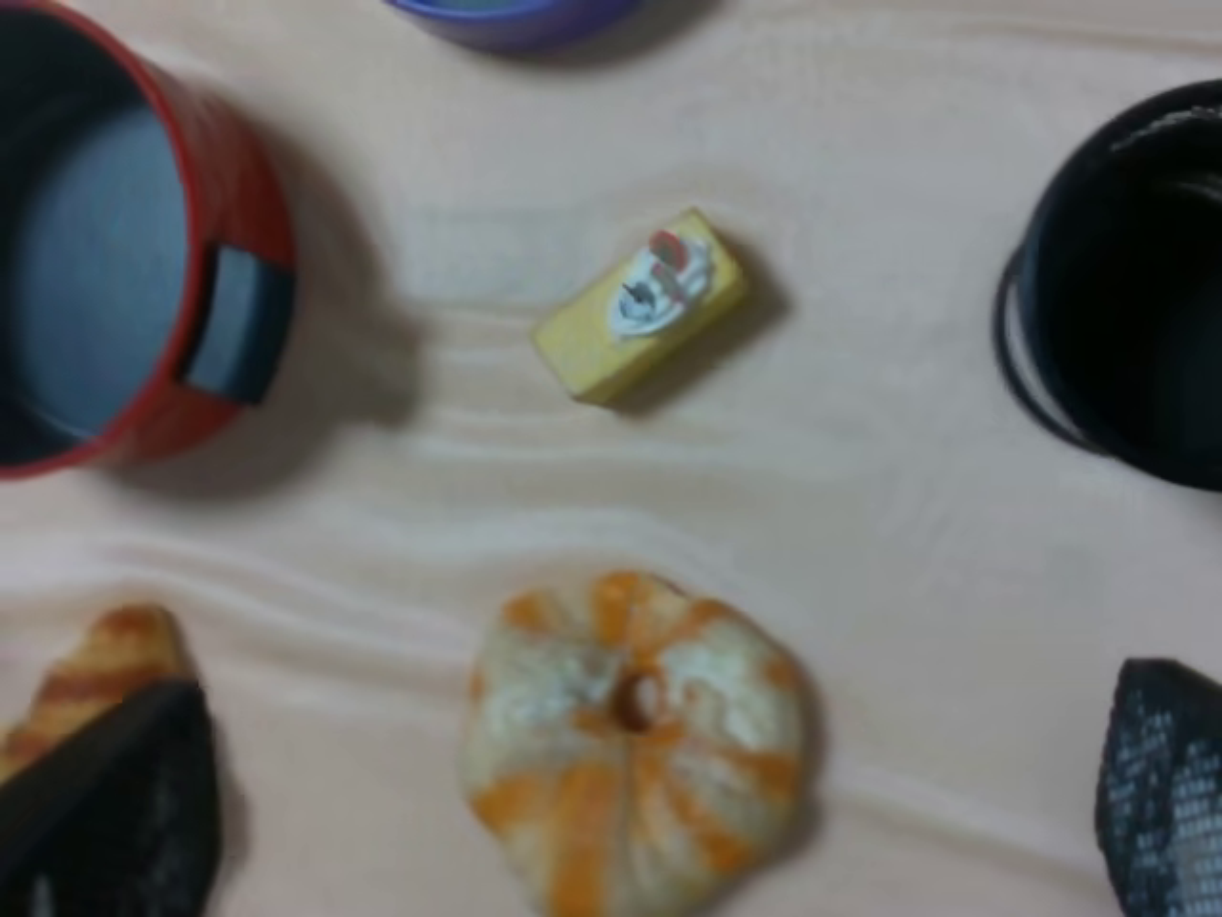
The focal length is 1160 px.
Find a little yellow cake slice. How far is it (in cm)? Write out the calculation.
Location: (684, 277)
Endpoints: (556, 375), (725, 248)
Apparent span = √((725 − 556)² + (375 − 248)²) = 211 px
Real span ≈ 6.3 cm
Distance = focal length × real span ÷ apparent span = 1160 × 6.3 ÷ 211 = 34.6 cm
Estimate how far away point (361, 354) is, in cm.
39.8
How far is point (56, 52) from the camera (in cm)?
38.5
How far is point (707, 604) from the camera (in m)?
0.37
